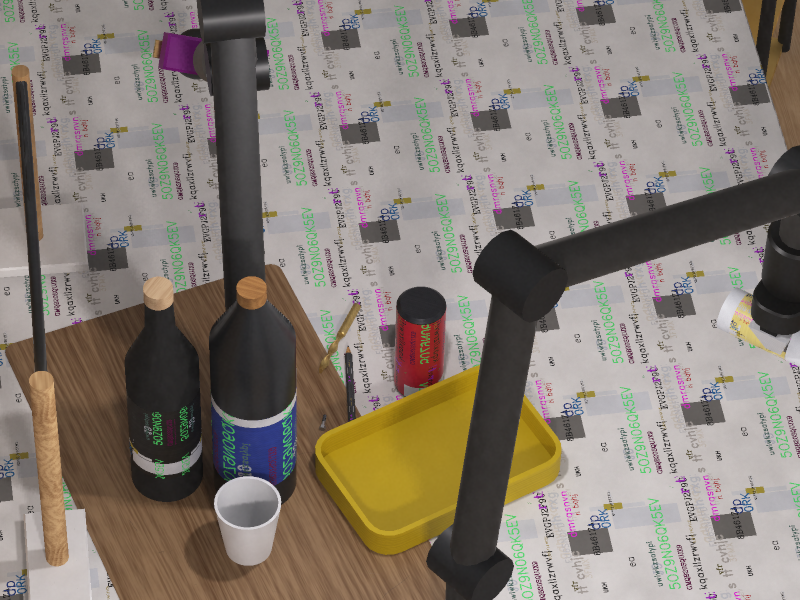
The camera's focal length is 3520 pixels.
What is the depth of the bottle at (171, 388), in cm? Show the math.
True size ~ 7.5 cm
Edges: (126, 391), (199, 387)
Size in pixels = sqrt((199 - 126)**2 + (391 - 387)**2) = 73 px
Depth = focal length * true size / size in pixels = 3520 * 7.5 / 73 = 361.6 cm
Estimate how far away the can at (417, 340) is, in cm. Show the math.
True size ~ 5.2 cm
Edges: (395, 340), (444, 342)
Size in pixels = sqrt((444 - 395)**2 + (342 - 340)**2) = 49 px
Depth = focal length * true size / size in pixels = 3520 * 5.2 / 49 = 373.6 cm
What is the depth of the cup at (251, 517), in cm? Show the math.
True size ~ 9.1 cm
Edges: (241, 477), (262, 561)
Size in pixels = sqrt((262 - 241)**2 + (561 - 477)**2) = 87 px
Depth = focal length * true size / size in pixels = 3520 * 9.1 / 87 = 368.2 cm
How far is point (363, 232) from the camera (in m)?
3.962
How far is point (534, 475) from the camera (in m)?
3.705
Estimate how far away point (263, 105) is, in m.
4.088
